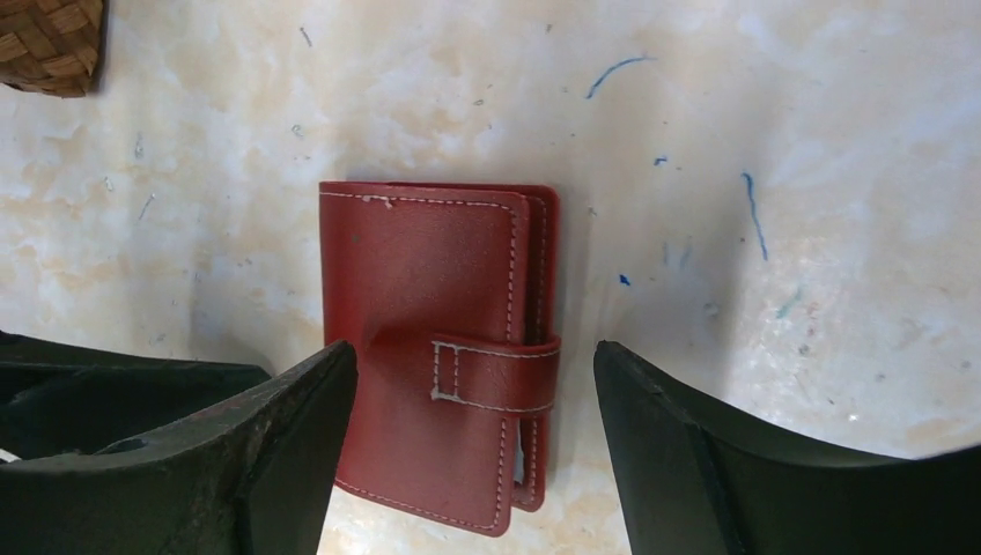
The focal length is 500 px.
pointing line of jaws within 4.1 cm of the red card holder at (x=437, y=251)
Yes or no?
yes

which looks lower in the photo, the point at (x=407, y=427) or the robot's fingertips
the point at (x=407, y=427)

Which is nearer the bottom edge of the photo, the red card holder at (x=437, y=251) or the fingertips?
the fingertips

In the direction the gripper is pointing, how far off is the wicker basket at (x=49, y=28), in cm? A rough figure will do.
10

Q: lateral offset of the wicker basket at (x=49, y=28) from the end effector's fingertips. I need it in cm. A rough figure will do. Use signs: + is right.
-15

